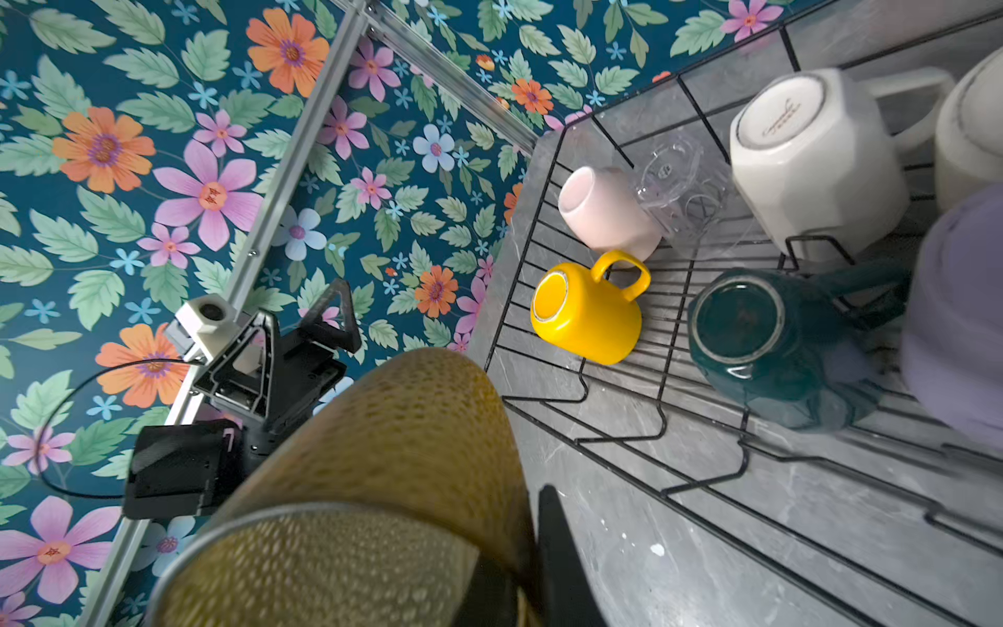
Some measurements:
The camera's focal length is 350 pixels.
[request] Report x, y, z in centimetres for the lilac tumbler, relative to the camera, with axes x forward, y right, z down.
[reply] (16.5, 19.5, 2.9)
